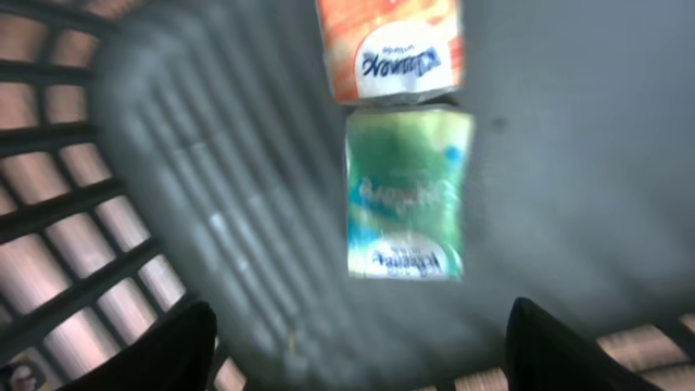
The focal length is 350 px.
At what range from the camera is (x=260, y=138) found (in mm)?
177

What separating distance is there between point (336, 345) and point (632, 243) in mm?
164

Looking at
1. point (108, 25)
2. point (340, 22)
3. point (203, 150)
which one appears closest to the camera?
point (340, 22)

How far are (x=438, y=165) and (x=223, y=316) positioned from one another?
149mm

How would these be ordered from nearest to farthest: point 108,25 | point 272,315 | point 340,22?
1. point 340,22
2. point 108,25
3. point 272,315

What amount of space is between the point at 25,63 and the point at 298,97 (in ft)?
0.347

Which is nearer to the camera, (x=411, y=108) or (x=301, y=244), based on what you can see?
(x=411, y=108)

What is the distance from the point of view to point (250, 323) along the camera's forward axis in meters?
0.210

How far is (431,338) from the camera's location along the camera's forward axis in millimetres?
199

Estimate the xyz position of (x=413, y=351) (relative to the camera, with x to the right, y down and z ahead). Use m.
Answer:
(0.037, 0.089, 0.203)

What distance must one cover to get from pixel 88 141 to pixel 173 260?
71mm

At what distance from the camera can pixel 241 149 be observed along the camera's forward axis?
180mm

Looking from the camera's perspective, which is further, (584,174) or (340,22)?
(584,174)

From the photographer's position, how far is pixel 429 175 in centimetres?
14.5

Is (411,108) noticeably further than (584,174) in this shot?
No

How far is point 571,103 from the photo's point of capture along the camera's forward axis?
156 mm

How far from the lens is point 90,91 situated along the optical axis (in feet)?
0.540

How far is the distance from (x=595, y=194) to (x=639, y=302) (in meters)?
0.058

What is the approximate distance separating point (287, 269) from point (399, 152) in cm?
9.7

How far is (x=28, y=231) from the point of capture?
13.3 cm

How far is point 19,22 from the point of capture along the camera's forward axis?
12.4 cm

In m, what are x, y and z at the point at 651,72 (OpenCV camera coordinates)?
(0.129, -0.053, 0.149)

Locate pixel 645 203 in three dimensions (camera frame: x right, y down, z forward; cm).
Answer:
(13.9, 0.3, 16.4)
